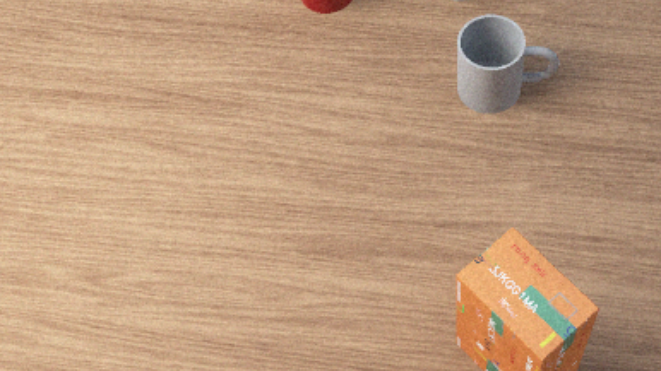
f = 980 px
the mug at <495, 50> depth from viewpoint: 104.0 centimeters
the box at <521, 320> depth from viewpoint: 74.6 centimeters
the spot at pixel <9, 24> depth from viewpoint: 116.0 centimeters
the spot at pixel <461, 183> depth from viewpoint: 99.7 centimeters
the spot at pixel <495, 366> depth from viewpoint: 85.4 centimeters
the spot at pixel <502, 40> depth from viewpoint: 101.9 centimeters
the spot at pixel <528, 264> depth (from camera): 76.8 centimeters
